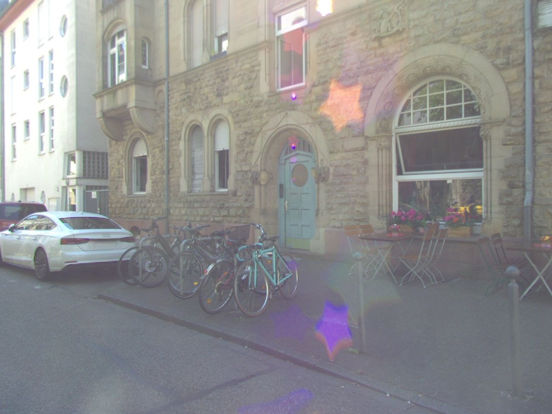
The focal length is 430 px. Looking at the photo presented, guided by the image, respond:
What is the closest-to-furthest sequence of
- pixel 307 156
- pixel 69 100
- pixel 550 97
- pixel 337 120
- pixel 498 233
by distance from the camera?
pixel 550 97
pixel 498 233
pixel 337 120
pixel 307 156
pixel 69 100

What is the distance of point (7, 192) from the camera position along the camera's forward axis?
27.1 m

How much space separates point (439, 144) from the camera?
41.5ft

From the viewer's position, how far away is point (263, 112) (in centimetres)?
1091

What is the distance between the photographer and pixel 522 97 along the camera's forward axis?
6.72m

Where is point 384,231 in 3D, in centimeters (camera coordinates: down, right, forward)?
(47, 219, 857)

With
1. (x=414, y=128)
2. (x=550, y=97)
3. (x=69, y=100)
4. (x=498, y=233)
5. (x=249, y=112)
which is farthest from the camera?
(x=69, y=100)

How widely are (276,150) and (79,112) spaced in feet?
41.5

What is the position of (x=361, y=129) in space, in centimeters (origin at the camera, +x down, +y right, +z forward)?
(-157, 178, 884)

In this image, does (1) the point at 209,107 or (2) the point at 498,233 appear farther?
(1) the point at 209,107

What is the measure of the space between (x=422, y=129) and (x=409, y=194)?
135cm

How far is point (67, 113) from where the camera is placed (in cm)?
2010

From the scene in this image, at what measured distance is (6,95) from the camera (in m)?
27.2

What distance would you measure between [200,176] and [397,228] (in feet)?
24.1

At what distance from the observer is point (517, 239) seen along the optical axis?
6.86 m

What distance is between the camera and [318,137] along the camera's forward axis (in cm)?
974

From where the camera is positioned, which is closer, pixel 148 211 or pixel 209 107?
pixel 209 107

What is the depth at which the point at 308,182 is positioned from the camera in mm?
12251

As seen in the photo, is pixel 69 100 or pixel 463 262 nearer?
pixel 463 262

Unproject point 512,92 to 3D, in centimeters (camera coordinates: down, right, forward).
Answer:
(-180, 384, 680)

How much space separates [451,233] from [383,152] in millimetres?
2006

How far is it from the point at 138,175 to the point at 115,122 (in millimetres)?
2090

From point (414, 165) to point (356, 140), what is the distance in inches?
51.8
